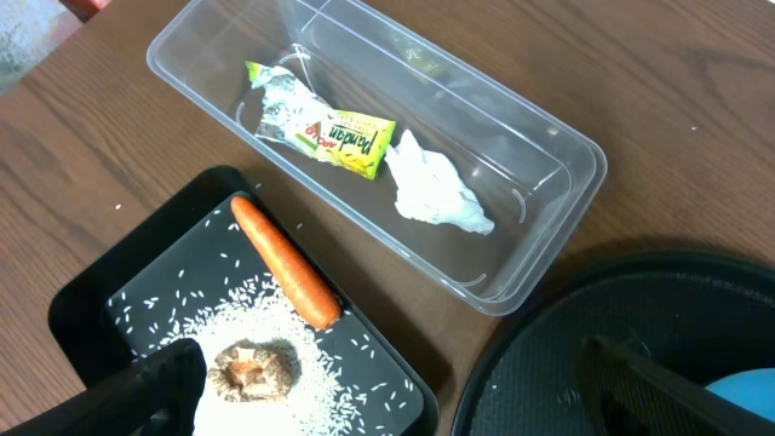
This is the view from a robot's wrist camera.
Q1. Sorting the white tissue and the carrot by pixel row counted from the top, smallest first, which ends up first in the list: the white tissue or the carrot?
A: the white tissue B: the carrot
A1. A: the white tissue

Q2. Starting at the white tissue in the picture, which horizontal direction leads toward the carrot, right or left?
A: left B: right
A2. A: left

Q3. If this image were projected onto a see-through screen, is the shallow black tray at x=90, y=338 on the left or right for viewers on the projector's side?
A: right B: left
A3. B: left

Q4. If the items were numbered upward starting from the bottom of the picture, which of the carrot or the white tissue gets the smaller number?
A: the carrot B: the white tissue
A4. A: the carrot

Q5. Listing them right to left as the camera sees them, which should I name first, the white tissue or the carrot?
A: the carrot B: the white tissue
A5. B: the white tissue

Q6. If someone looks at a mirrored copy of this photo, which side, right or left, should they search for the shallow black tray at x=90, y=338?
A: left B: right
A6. B: right

